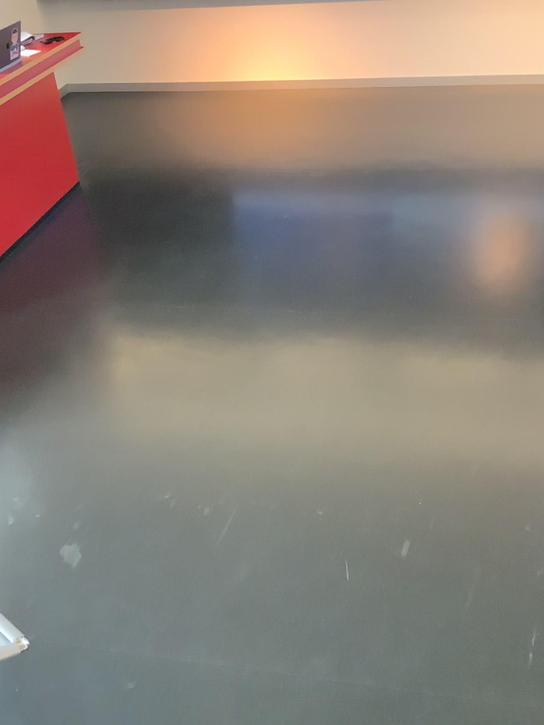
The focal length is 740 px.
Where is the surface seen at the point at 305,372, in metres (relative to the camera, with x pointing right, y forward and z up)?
(0.14, 3.25, -0.05)

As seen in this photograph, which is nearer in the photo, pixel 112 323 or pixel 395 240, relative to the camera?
pixel 112 323

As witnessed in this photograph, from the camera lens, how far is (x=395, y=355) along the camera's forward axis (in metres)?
3.30

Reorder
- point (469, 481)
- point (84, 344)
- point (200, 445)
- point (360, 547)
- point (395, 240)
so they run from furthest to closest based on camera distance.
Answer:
point (395, 240), point (84, 344), point (200, 445), point (469, 481), point (360, 547)

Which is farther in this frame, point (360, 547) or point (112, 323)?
point (112, 323)

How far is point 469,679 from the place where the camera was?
2.02 metres

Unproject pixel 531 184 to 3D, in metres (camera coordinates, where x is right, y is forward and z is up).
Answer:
(1.68, 4.78, 1.15)

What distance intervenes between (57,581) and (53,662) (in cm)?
29

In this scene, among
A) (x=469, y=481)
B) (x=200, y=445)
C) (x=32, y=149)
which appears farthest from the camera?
(x=32, y=149)

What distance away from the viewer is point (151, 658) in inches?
84.3

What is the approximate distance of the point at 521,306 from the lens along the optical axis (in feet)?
11.6

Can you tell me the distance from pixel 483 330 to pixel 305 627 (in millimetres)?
1764

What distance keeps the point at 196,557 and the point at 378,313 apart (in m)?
1.65

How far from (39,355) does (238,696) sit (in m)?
2.03

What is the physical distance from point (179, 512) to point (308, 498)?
1.51ft

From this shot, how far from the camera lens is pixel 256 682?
2056 mm

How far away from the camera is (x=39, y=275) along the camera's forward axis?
166 inches

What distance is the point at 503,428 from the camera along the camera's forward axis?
9.36ft

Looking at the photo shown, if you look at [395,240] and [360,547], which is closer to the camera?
[360,547]

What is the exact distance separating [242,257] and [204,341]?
86cm

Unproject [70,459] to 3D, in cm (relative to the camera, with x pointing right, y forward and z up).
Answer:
(-78, 288, -38)

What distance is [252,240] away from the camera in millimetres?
4377

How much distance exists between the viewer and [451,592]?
2.25 m
